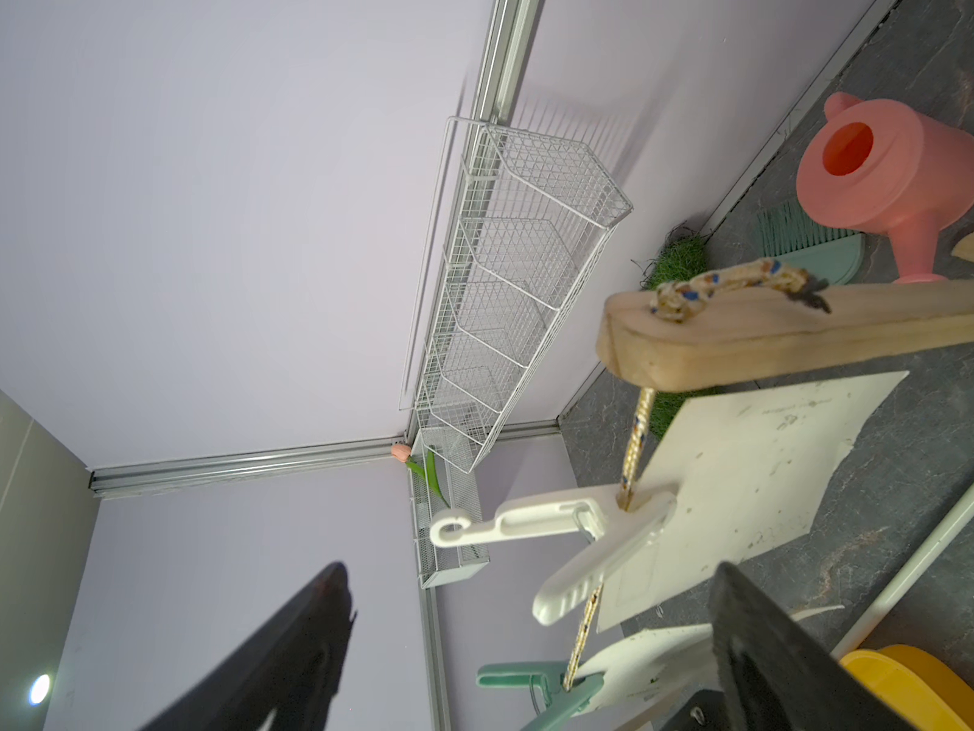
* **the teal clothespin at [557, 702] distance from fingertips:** 13.5 cm
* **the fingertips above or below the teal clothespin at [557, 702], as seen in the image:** above
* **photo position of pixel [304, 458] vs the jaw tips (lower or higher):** higher
